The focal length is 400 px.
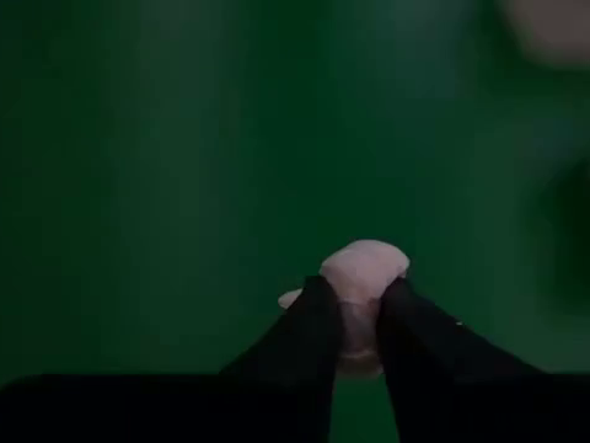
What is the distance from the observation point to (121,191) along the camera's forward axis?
0.739 feet

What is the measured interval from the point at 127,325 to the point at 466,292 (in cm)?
18.6

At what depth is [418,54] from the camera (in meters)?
0.316

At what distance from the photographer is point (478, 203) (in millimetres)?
262

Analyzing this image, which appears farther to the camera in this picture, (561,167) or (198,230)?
(561,167)

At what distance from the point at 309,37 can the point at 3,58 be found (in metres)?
0.198

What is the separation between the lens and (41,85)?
24.6 cm

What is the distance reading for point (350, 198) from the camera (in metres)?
0.247

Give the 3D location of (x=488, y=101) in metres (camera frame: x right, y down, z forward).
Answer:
(0.154, -0.095, 0.307)

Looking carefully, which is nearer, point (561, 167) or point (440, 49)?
point (561, 167)

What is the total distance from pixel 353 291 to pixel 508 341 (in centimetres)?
17.4

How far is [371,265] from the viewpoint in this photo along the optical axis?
0.104 meters

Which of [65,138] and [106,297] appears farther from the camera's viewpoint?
[65,138]

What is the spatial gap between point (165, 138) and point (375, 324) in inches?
7.49

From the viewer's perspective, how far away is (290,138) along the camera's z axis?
10.23 inches

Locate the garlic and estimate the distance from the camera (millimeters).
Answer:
(360, 273), 101 millimeters

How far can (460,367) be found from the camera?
0.058m

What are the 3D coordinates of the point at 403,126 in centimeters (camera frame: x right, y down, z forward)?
(7.8, -6.8, 28.0)
